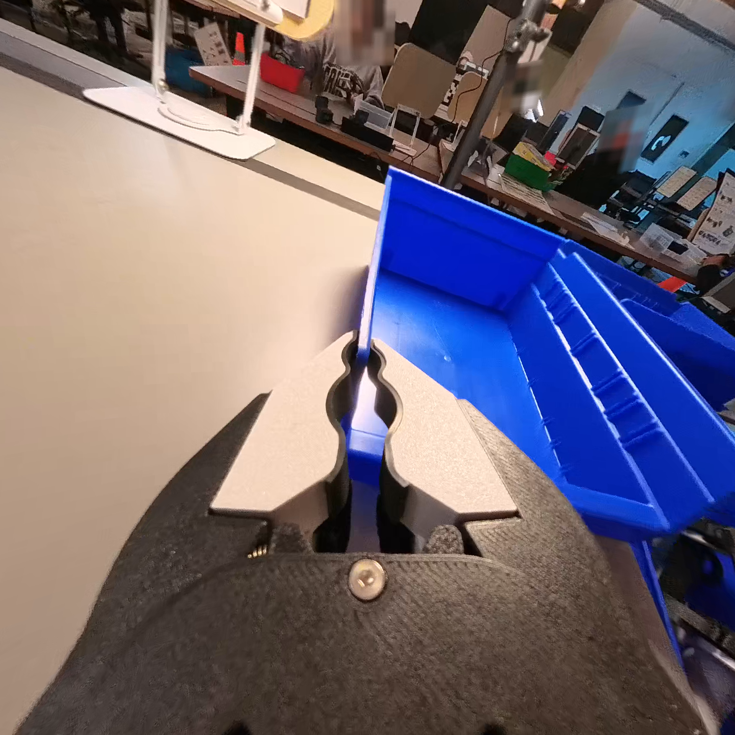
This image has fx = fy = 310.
Which of the blue bin at pixel (477, 246) or the worktop at pixel (159, 278) is the shorter distance from the camera?
=> worktop
depth from camera for pixel (79, 587)
(Unit: centimetres) Leave out the unit.
=> 12.5
What is the depth value of pixel (42, 608) in centimetres? Leave out the unit.
=> 11.8
Pixel (40, 3) vs pixel (313, 229), which is nearer the lens?
=> pixel (313, 229)
Which of pixel (699, 461) or pixel (220, 97) is the shorter distance from the camera?
=> pixel (699, 461)
What is the distance between the camera and pixel (319, 20) in centimetres? Leave out the unit.
=> 41.7
